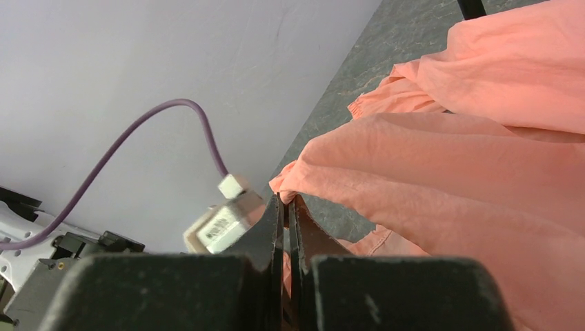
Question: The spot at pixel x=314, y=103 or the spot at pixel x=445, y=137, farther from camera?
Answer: the spot at pixel x=314, y=103

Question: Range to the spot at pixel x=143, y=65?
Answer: 660 mm

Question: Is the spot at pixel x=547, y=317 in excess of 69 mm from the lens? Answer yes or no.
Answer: yes

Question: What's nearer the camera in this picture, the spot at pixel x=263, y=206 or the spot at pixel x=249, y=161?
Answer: the spot at pixel x=263, y=206

